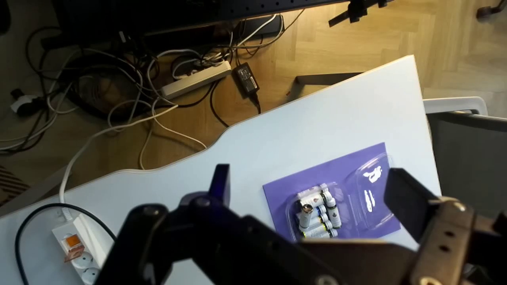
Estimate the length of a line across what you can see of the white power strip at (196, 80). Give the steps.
Actual span ≈ 30.7 cm
Opposite edges: (163, 94), (230, 66)
Span in the image = √((230 - 163)² + (94 - 66)²) = 73 px
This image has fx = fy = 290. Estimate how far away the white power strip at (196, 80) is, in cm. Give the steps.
Depth = focal length × actual span / span in the image = 290 × 30.7 / 73 = 122.0 cm
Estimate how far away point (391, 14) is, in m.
1.458
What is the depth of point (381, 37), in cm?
147.0
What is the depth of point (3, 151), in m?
1.201
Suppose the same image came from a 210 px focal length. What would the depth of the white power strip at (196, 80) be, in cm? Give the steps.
Depth = focal length × actual span / span in the image = 210 × 30.7 / 73 = 88.3 cm
